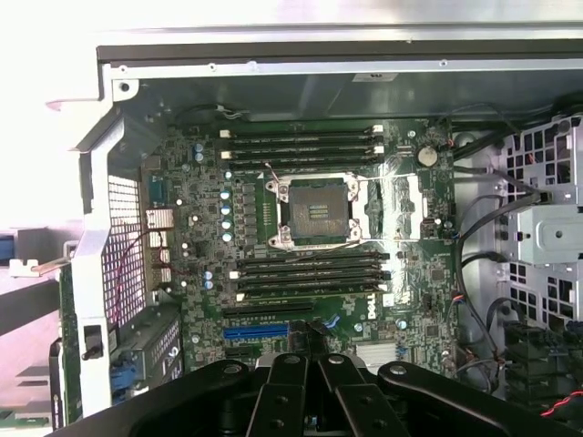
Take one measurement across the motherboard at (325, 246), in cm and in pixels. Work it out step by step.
Real span ≈ 30.1 cm
Endpoints: (149, 248), (453, 246)
Span in the image = √((453 − 149)² + (248 − 246)²) = 304 px
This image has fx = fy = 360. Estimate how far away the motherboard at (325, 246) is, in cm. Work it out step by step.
Depth = focal length × real span ÷ span in the image = 360 × 30.1 ÷ 304 = 35.6 cm
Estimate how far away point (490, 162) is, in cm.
38.9
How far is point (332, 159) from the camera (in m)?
0.358
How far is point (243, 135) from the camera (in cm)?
34.8
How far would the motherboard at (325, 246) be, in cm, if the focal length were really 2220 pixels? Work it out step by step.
Depth = focal length × real span ÷ span in the image = 2220 × 30.1 ÷ 304 = 219.8 cm
